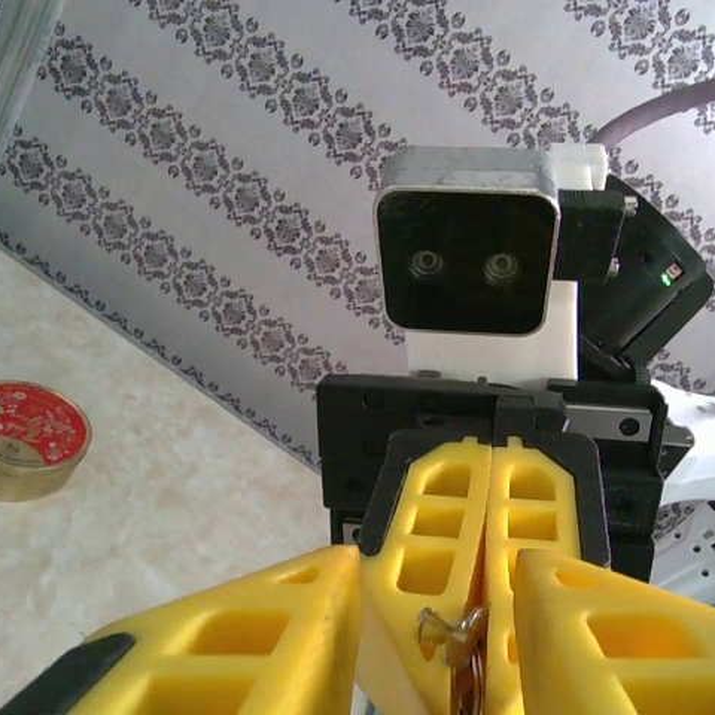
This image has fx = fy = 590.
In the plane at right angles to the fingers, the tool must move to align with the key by 3 mm right and 17 mm down.
